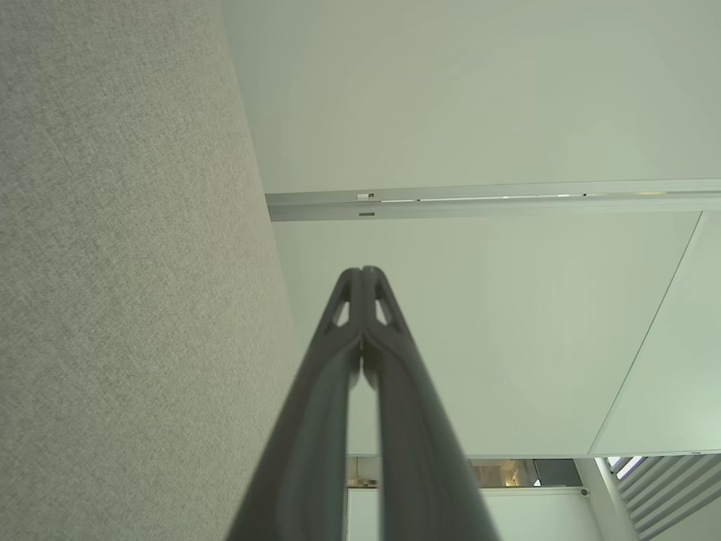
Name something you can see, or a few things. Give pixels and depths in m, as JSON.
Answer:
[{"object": "grey fabric", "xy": [52, 263], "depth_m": 0.156}]

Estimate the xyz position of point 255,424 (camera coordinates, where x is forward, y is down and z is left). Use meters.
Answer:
(0.395, 0.167, 0.112)

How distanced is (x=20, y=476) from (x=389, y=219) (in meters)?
0.74

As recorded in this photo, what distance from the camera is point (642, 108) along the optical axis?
0.66 metres

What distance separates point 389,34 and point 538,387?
40.58 inches

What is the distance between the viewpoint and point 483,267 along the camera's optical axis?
893mm

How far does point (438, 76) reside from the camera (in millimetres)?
643

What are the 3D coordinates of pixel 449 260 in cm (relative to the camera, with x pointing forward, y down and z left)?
(88.5, -2.5, -21.3)

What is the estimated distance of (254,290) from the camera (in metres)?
0.40

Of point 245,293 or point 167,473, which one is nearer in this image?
point 167,473

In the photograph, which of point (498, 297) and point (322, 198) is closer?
point (322, 198)

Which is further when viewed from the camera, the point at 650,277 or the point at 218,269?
the point at 650,277

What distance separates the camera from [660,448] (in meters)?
1.26

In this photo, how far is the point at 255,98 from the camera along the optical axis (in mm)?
672

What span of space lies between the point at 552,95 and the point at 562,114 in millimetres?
43

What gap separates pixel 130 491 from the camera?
0.21m

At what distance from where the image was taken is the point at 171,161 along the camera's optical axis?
24.1cm

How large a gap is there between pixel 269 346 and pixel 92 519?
0.897 ft
